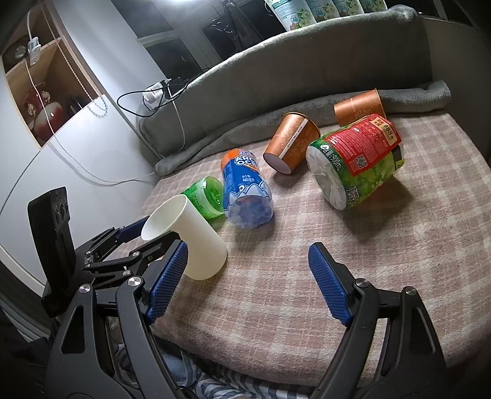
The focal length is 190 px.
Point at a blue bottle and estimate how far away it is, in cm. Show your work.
Pixel: (248, 200)
Edge pixels: (223, 190), (268, 186)
Apparent span = sqrt((268 - 223)^2 + (190 - 186)^2) = 45 px
True span: about 5.7 cm
Depth = focal length * true span / apparent span = 190 * 5.7 / 45 = 24.1 cm
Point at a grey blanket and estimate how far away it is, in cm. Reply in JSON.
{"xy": [300, 69], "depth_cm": 30.6}
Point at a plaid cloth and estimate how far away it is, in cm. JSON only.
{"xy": [261, 319], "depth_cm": 16.4}
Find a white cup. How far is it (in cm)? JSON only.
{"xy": [184, 225], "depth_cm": 18.8}
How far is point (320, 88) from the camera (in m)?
0.321
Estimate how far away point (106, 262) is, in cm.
12.5
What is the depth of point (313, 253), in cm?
10.5
